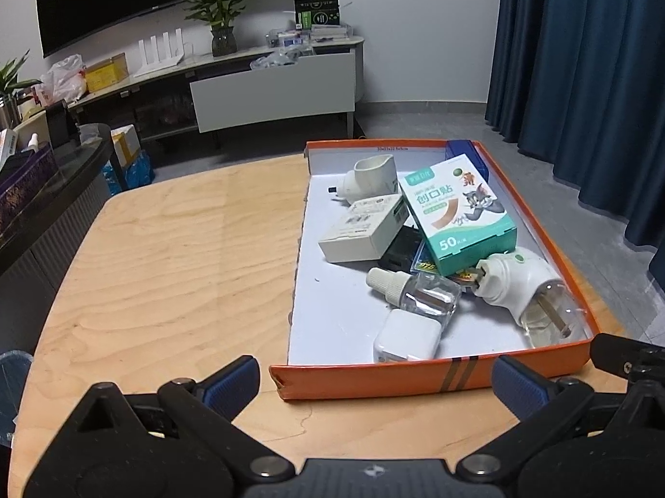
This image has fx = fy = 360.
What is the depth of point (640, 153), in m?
0.888
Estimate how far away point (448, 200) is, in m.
0.290
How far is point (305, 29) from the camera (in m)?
1.249
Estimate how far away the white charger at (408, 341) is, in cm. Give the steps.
Actual span ≈ 4.1 cm
Opposite edges: (379, 332), (436, 350)
Apparent span = √((436 − 379)² + (350 − 332)²) = 60 px
Depth = focal length × actual span ÷ apparent span = 360 × 4.1 ÷ 60 = 24.6 cm
